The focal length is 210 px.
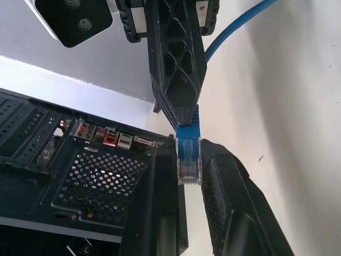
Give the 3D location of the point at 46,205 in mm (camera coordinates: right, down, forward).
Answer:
(-133, 81, 222)

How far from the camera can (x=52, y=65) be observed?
754 millimetres

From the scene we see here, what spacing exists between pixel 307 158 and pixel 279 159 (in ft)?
0.071

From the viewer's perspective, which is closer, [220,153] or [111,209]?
[220,153]

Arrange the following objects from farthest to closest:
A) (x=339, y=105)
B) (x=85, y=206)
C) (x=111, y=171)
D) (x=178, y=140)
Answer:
(x=111, y=171), (x=85, y=206), (x=339, y=105), (x=178, y=140)

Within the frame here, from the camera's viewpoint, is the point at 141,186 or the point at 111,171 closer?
the point at 141,186

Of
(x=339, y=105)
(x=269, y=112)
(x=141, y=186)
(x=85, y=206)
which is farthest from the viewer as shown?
(x=85, y=206)

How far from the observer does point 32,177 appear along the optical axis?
237 mm

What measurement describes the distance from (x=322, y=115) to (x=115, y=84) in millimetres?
768

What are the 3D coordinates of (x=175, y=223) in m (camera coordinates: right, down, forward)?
(0.001, 0.027, 0.060)

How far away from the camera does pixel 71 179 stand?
24.9 centimetres

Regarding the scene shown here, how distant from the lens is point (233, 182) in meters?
0.067

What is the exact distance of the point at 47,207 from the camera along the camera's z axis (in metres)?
0.221

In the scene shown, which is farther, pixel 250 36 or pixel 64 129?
pixel 64 129

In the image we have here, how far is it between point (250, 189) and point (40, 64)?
0.891 metres

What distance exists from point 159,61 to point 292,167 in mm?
110

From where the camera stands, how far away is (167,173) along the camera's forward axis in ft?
0.235

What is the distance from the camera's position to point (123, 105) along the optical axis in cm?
82.2

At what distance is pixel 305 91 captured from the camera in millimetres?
143

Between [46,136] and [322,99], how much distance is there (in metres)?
0.306

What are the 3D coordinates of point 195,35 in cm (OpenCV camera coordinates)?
(1.2, -4.5, 9.9)

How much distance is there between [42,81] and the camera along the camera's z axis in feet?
2.460
